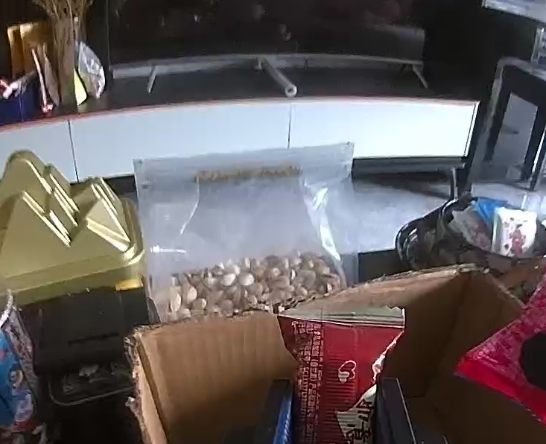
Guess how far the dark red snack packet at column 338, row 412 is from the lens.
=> about 0.3 ft
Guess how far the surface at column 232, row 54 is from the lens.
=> about 4.9 ft
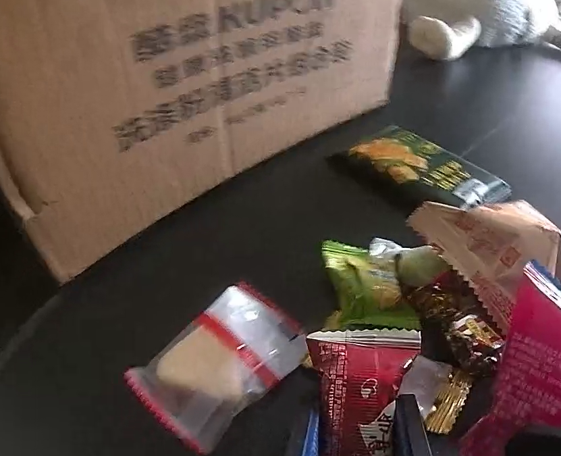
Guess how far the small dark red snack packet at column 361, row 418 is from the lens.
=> about 0.3 ft
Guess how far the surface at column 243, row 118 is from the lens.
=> about 0.7 ft
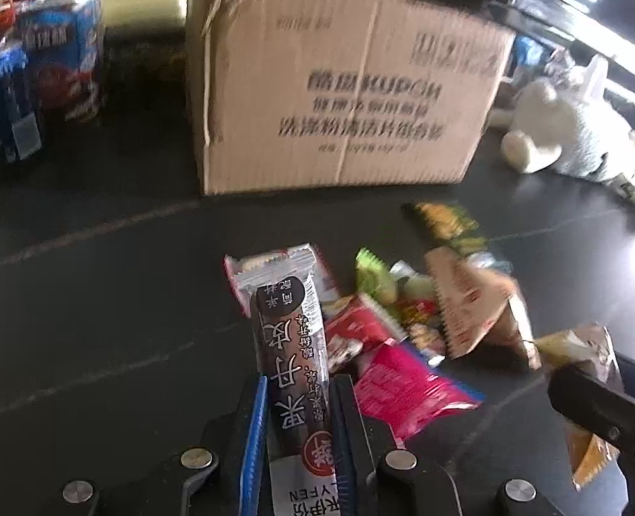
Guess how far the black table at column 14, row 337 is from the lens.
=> about 0.6 ft
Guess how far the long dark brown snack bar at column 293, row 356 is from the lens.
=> about 0.4 ft
